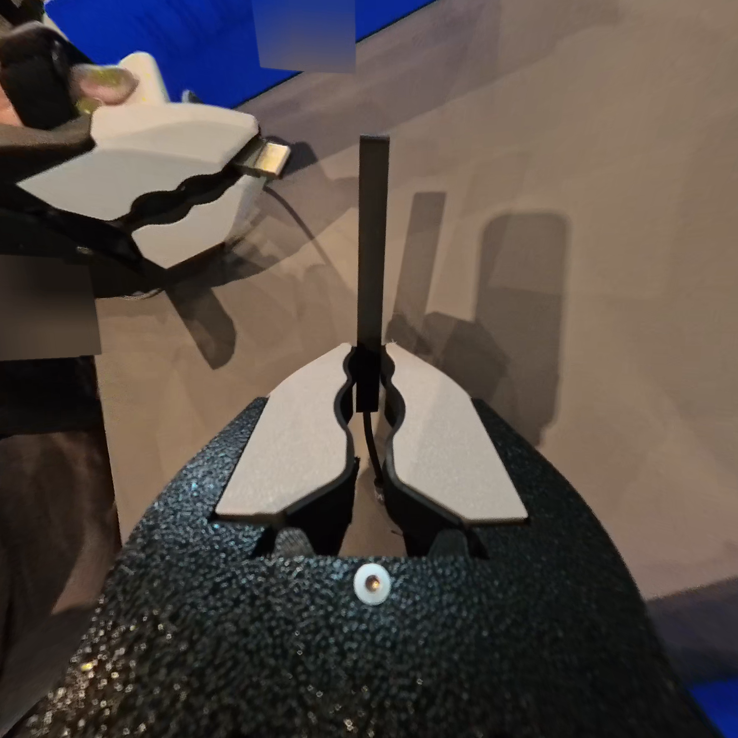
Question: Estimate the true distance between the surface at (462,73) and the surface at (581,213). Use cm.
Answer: The distance is about 12.8 centimetres.

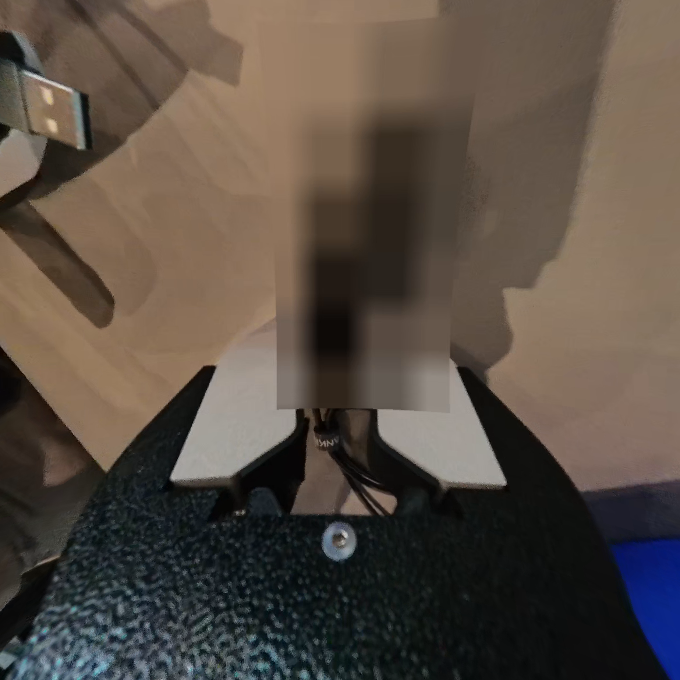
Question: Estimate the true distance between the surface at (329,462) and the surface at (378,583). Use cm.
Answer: The distance is about 15.9 centimetres.

